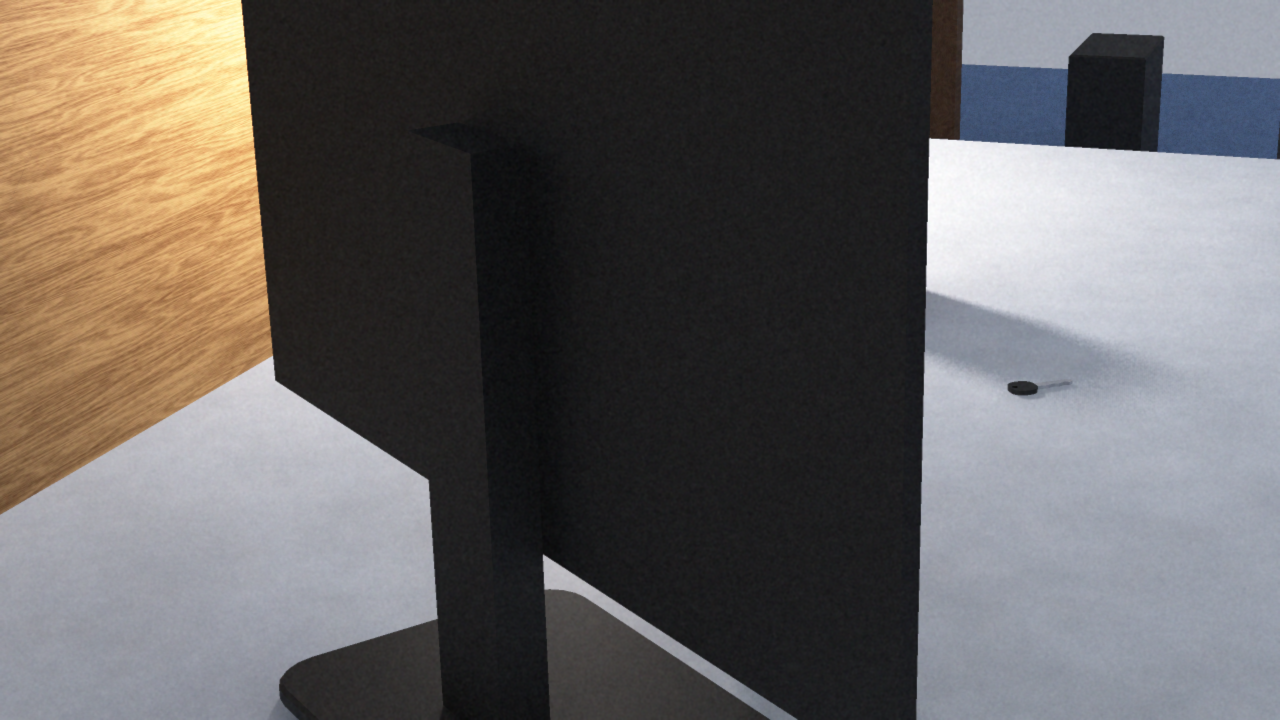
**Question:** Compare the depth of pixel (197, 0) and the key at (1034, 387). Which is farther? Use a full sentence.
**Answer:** Seen from the camera, of pixel (197, 0) and the key at (1034, 387) the further one is pixel (197, 0).

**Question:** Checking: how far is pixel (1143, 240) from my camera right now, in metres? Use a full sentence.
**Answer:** From the look of it, pixel (1143, 240) is 1.66 m from the camera.

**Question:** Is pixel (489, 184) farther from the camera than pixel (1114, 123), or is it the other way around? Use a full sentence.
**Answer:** As for pixel (489, 184) and pixel (1114, 123), the farther away is pixel (1114, 123).

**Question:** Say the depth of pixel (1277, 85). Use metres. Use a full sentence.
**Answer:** The distance from the camera to pixel (1277, 85) is 5.36 m.

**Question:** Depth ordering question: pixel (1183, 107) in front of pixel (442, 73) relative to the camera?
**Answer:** No

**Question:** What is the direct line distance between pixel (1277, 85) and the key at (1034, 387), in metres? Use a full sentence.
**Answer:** Measured point to point, pixel (1277, 85) and the key at (1034, 387) are 4.37 m apart.

